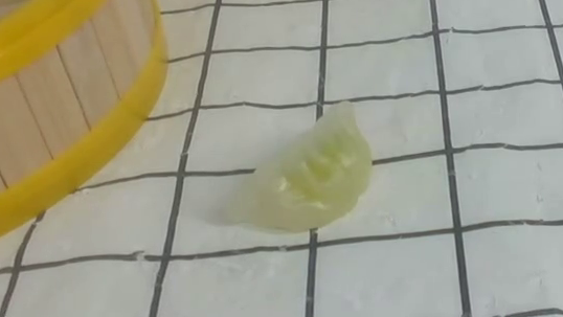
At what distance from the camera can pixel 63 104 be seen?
13.68 inches

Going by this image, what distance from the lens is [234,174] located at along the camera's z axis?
13.87 inches

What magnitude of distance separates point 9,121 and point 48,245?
0.043 m

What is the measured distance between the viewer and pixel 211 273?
314 millimetres

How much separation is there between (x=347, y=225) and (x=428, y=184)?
0.033 m

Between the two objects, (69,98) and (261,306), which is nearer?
(261,306)

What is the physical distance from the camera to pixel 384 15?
41.7cm

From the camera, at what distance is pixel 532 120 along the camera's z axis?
1.130 feet

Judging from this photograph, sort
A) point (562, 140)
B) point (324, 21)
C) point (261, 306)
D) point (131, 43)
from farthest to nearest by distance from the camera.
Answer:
point (324, 21) > point (131, 43) > point (562, 140) > point (261, 306)

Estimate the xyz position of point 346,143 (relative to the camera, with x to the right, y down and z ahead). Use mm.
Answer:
(22, -5, 329)

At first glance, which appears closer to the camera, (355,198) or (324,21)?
(355,198)

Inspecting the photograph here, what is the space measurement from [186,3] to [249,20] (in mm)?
36

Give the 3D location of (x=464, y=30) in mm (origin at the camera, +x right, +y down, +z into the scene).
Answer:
(77, -54, 399)

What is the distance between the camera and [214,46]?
16.55 inches

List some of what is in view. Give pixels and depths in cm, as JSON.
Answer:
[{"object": "dumpling", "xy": [306, 175], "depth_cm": 32.1}]

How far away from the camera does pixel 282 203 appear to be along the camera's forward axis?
322 mm

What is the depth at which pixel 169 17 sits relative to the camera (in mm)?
443

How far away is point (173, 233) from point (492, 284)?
11.1 cm
